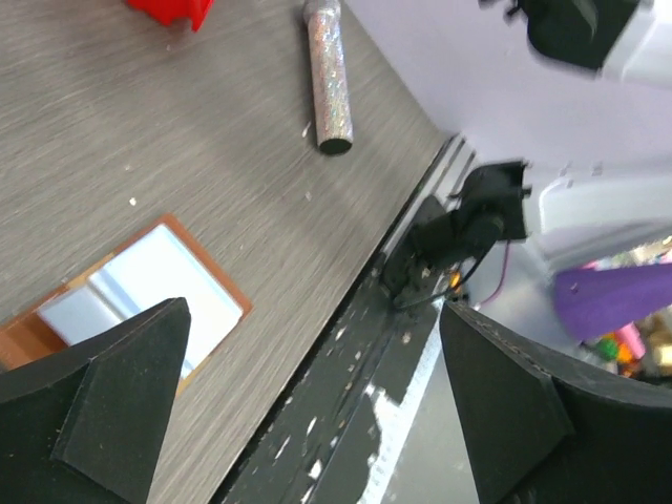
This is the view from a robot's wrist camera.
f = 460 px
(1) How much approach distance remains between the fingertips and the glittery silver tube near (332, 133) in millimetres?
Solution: About 336 mm
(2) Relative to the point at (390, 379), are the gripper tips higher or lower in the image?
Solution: Higher
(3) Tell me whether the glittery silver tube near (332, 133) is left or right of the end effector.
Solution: Right
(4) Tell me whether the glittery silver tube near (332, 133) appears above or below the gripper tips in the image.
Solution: Above
